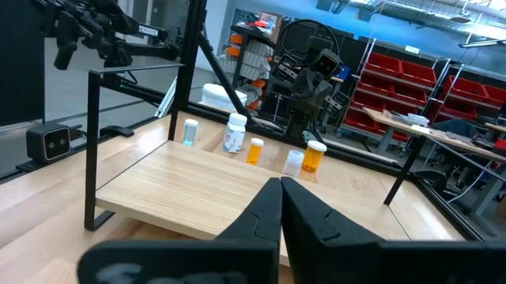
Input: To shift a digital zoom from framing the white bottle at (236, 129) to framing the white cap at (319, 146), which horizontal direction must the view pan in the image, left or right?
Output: Right.
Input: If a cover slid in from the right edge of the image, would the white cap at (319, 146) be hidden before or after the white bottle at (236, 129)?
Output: Before.
